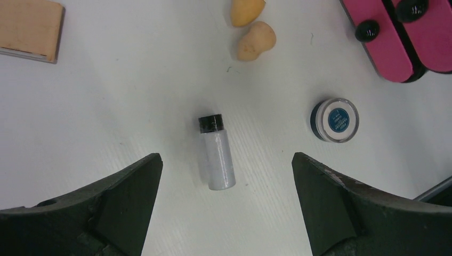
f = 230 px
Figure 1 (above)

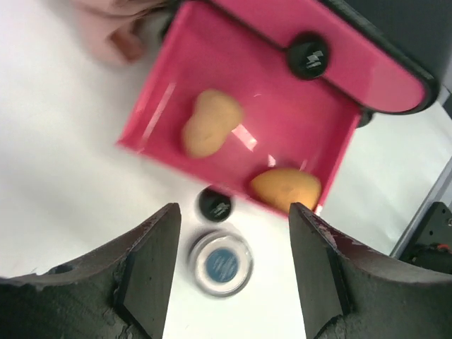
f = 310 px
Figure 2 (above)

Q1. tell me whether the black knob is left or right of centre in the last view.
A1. Right.

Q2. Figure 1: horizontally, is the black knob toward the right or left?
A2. Right.

